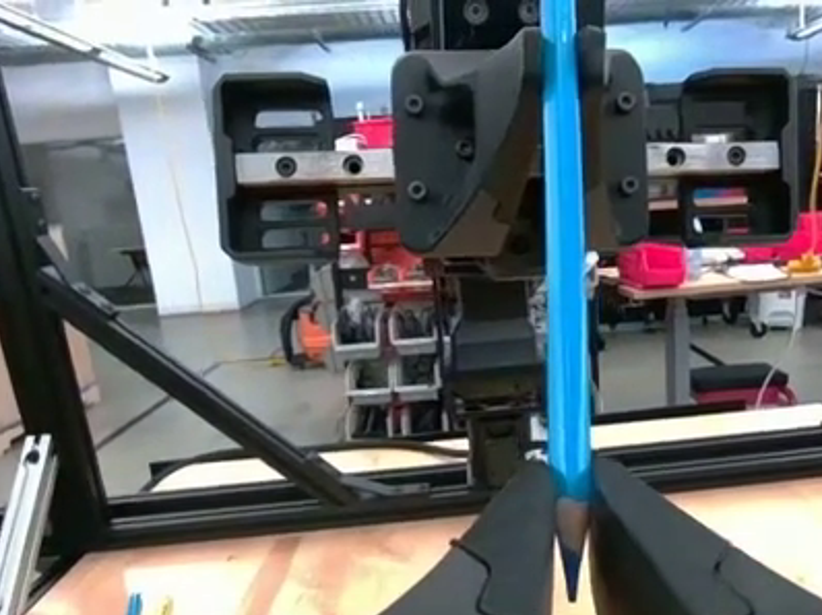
**Question:** Can you confirm the jaws are lined up with the blue stick @ 566,234 to within 2 centimeters? Return JSON.
**Answer:** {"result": false}

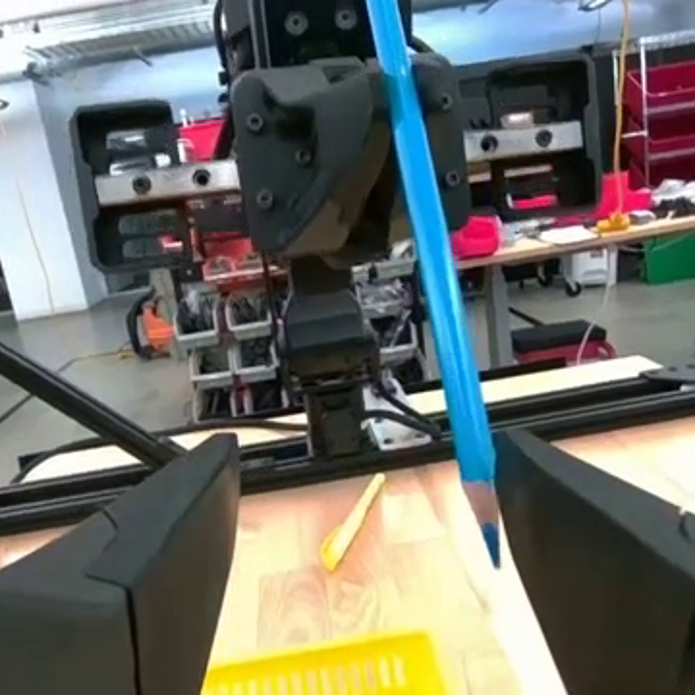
**Question:** Can you confirm the jaws are lined up with the blue pencil @ 460,377 to within 1 centimeter? Return JSON.
**Answer:** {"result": false}

